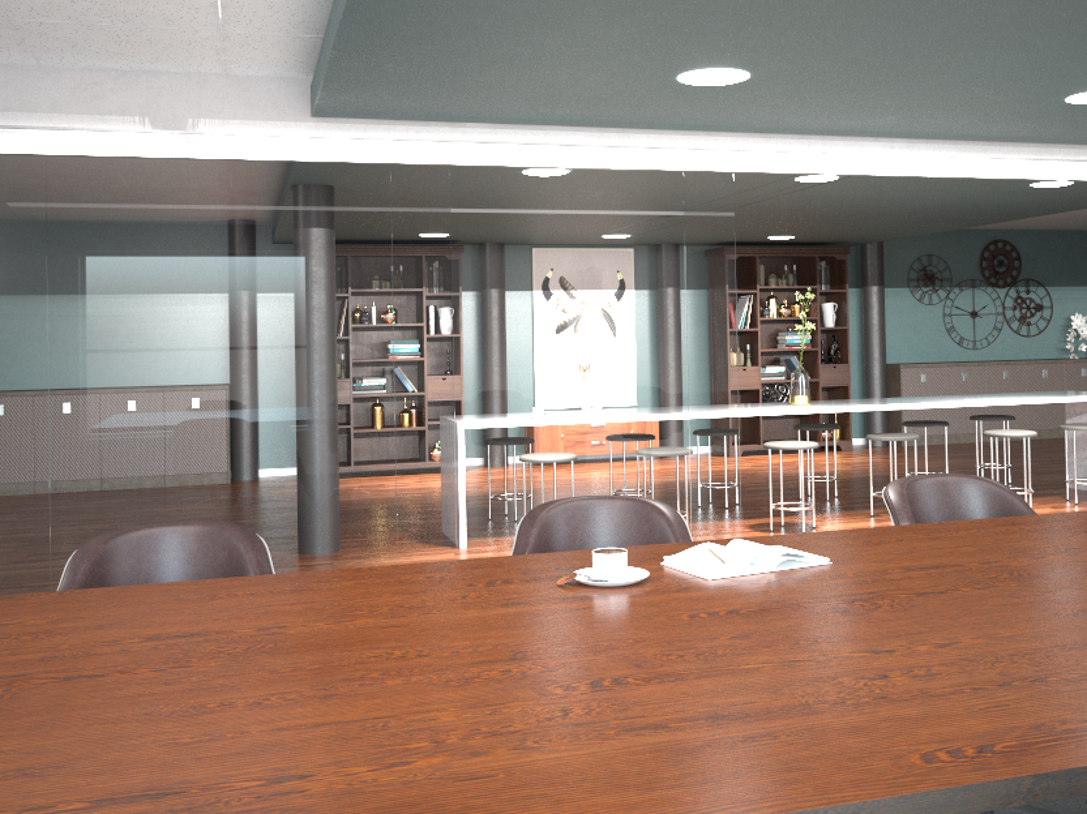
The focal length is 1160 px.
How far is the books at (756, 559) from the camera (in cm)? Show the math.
Opposite edges: (664, 565), (830, 561)
True size ~ 32.8 cm
Size in pixels = sqrt((830 - 664)**2 + (565 - 561)**2) = 166 px
Distance = focal length * true size / size in pixels = 1160 * 32.8 / 166 = 229.2 cm
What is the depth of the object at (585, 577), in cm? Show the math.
Opposite edges: (556, 580), (608, 579)
True size ~ 9.6 cm
Size in pixels = sqrt((608 - 556)**2 + (580 - 579)**2) = 52 px
Distance = focal length * true size / size in pixels = 1160 * 9.6 / 52 = 214.2 cm
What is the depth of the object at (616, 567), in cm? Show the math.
Opposite edges: (574, 573), (649, 573)
True size ~ 14.0 cm
Size in pixels = 649 - 574 = 75 px
Distance = focal length * true size / size in pixels = 1160 * 14.0 / 75 = 216.5 cm
